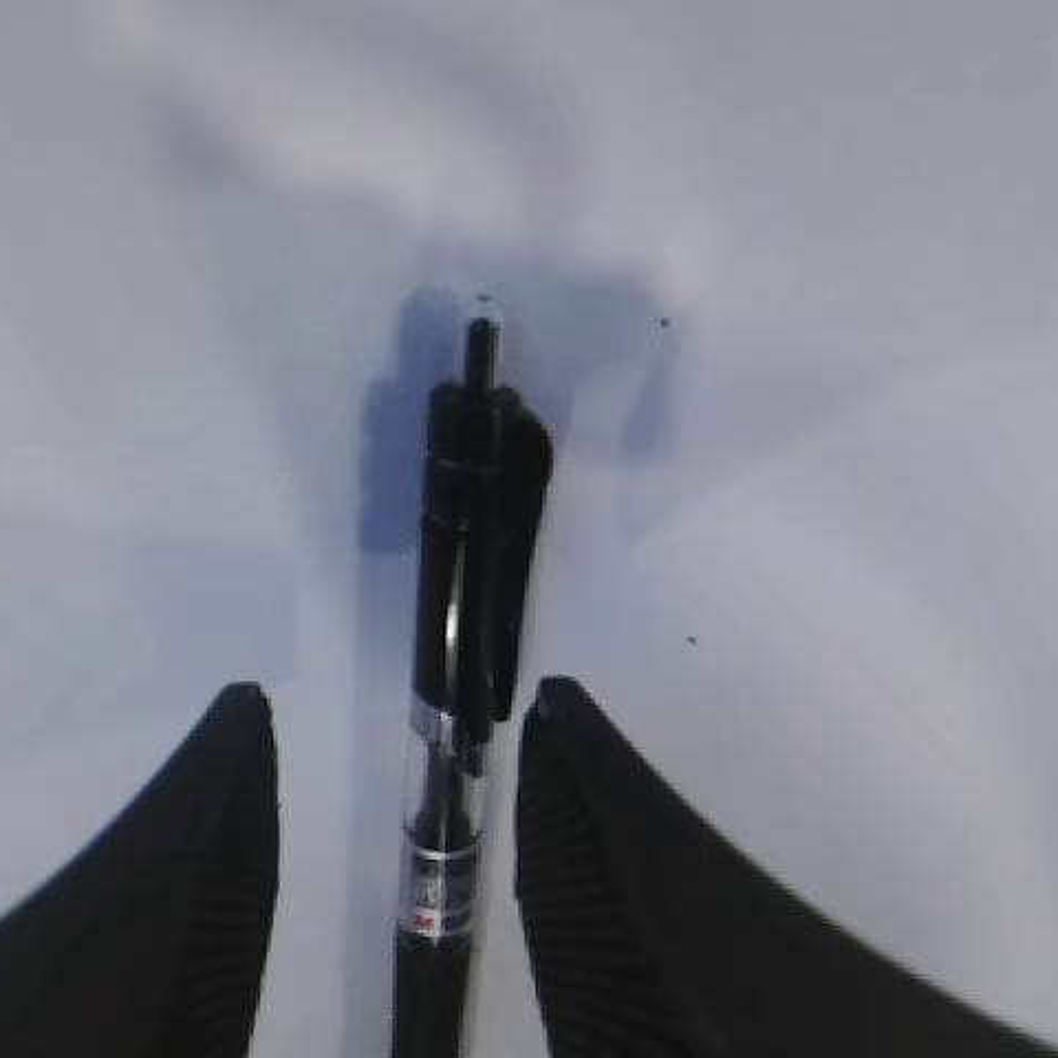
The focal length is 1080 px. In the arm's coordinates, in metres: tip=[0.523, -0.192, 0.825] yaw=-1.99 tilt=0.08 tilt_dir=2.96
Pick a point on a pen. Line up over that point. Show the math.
Pen: at (490, 450)
Where the gripper would land: (384, 569)
Error right in the image ≈ 0.013 m
Error up in the image ≈ 0.021 m
Image right, in the arm's axes = (cos(yaw), sin(yaw)) = (cos(-1.99), sin(-1.99)) = (-0.407, -0.913)
Image up, in the arm's axes = (-sin(yaw), cos(yaw)) = (0.913, -0.407)
Move = error right × image right + error up × image up = 0.013 × (-0.407, -0.913) + 0.021 × (0.913, -0.407) = (0.014, -0.020) m
Goal = tip + move = (0.523, -0.192) + (0.014, -0.020) = (0.537, -0.212) m
Length of the move = √(0.014² + (-0.020)²) = 0.024 m
Lined up before the move (within 0.02 m)? 0.024 ≥ 0.02, so no
